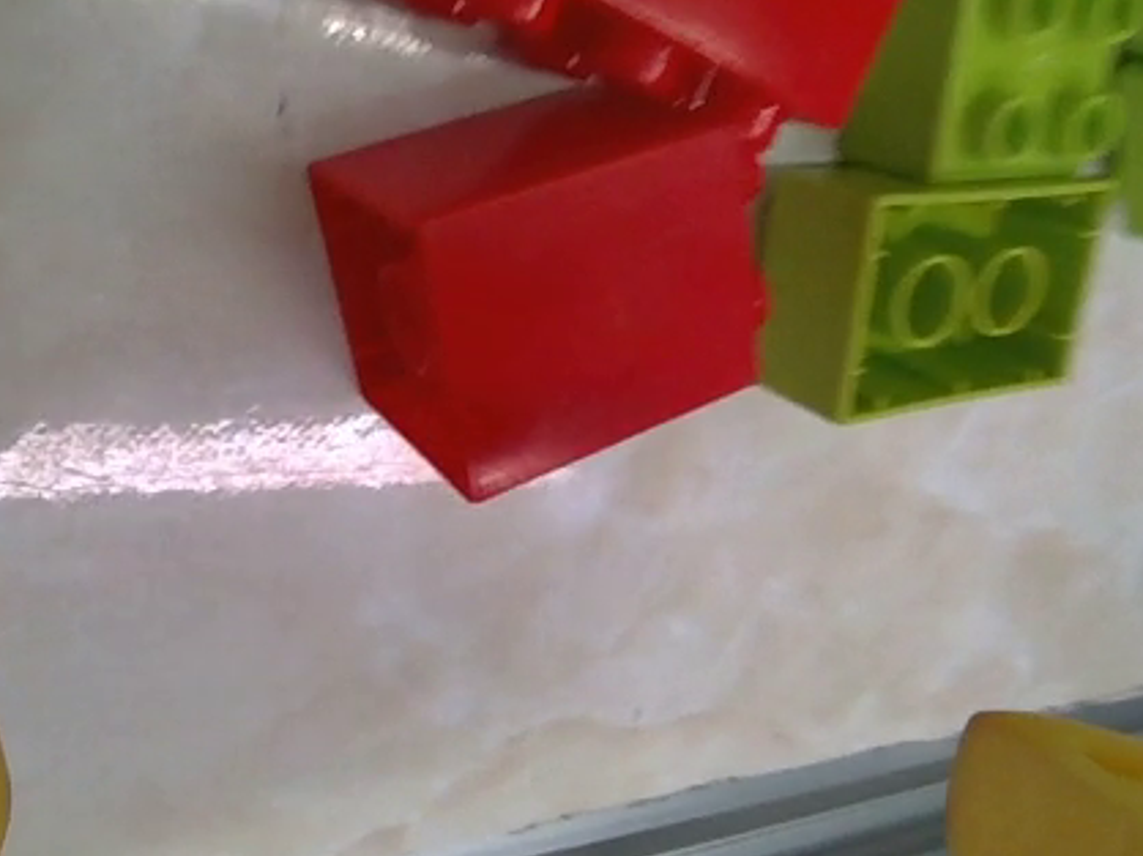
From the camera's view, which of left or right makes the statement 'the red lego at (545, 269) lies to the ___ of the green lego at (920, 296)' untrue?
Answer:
right
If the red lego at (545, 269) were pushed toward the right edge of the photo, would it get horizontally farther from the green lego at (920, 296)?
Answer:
no
